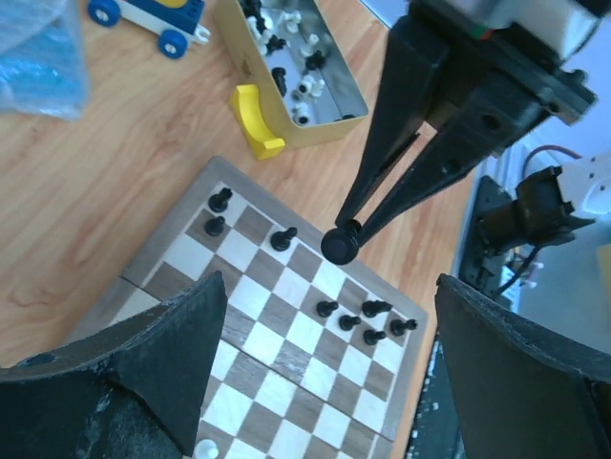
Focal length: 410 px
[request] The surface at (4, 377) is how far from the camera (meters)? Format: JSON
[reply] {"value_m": 0.062}
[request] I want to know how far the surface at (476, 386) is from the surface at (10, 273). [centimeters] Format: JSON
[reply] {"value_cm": 33.3}
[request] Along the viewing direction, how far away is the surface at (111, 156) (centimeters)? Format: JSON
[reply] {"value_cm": 37.6}
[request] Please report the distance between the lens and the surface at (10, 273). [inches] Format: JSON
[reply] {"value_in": 12.3}
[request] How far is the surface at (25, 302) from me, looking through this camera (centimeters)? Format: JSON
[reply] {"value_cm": 31.1}
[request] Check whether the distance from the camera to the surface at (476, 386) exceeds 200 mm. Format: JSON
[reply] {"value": false}
